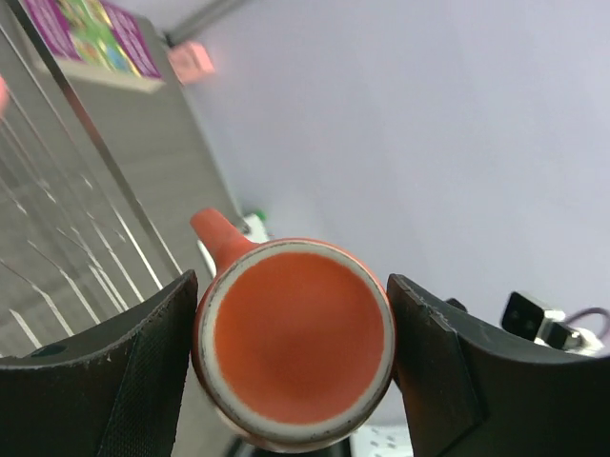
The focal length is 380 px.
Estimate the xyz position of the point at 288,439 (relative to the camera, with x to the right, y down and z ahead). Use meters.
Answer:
(-0.005, 0.054, 0.095)

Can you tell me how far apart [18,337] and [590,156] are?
2.749 ft

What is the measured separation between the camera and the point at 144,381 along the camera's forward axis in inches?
3.52

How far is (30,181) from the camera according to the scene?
16.16 inches

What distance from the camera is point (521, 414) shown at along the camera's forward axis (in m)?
0.061

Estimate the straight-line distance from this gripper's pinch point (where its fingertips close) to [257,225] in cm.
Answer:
66.9

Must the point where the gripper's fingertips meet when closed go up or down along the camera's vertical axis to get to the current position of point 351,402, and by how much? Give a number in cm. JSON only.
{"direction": "down", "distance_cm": 2.8}

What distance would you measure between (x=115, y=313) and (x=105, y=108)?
0.984 feet

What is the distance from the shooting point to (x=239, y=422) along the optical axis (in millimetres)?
95

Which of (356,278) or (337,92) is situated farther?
(337,92)

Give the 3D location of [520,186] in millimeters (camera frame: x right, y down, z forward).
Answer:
(390, -81, 674)

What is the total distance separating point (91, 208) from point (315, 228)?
46.0 cm

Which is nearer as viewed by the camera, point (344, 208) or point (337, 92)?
point (337, 92)

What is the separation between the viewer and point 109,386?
72 millimetres

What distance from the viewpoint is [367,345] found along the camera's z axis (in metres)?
0.105

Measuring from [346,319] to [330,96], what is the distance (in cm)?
69.1

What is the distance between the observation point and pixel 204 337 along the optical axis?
101mm

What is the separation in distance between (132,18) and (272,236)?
19.32 inches

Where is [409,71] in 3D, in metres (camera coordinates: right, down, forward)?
(0.188, -0.289, 0.678)

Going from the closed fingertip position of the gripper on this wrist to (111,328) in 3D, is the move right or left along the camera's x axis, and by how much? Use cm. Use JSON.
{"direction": "left", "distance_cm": 4.2}

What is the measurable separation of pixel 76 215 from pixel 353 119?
50.8 centimetres

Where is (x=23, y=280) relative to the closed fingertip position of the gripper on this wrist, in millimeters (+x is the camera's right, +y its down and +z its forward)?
(-281, 32, 223)

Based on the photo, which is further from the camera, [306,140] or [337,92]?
[306,140]

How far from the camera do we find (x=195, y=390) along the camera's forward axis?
524 mm

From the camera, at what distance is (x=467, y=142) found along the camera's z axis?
2.235 ft

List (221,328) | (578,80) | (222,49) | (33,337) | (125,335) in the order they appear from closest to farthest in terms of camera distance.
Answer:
(125,335), (221,328), (33,337), (578,80), (222,49)

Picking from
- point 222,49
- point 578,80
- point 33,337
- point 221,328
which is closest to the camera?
point 221,328
